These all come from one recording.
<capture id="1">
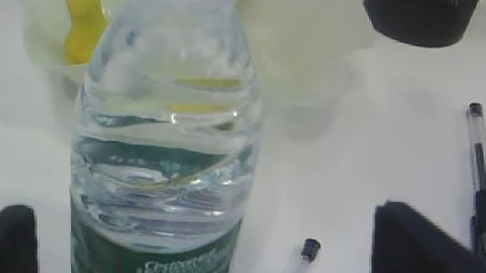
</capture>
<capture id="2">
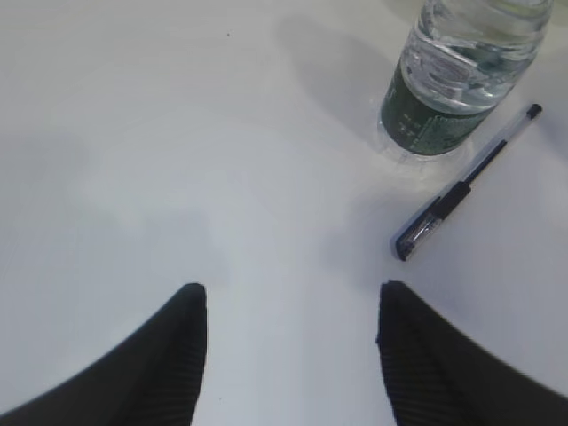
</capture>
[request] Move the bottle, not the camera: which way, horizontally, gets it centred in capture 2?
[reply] Left
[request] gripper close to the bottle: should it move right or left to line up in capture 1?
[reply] Left
